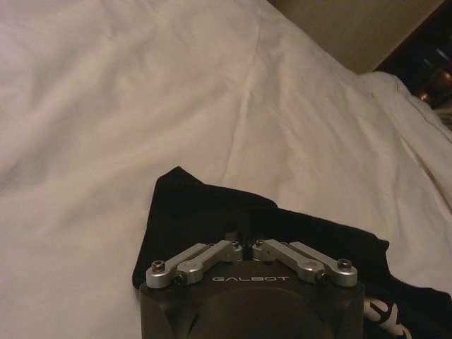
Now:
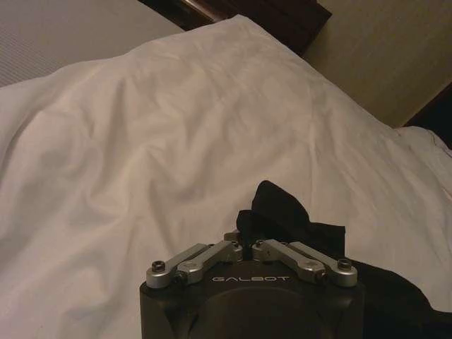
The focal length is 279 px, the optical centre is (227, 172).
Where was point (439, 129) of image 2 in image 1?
[406, 75]
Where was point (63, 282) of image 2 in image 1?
out of view
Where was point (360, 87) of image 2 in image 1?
[330, 30]
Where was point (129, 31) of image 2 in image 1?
out of view
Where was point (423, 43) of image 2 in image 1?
out of view
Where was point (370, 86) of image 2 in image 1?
[340, 29]
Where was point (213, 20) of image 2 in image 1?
out of view
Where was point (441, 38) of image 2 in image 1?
out of view
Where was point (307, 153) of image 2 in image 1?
[236, 106]
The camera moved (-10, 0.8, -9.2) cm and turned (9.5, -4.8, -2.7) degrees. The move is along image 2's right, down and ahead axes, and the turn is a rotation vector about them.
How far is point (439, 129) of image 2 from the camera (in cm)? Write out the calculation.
In image 1: (406, 75)
Lens distortion: small
Without the rotation = (406, 75) rotated by (-9.5, 4.8, 2.7) degrees = (436, 129)
Disparity in x = 436 − 439 = -3 px, too small to triangulate
Depth ≈ 282.5 cm
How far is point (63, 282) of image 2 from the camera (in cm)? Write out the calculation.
In image 1: out of view, so can't triangulate
Depth ≈ 17.4 cm
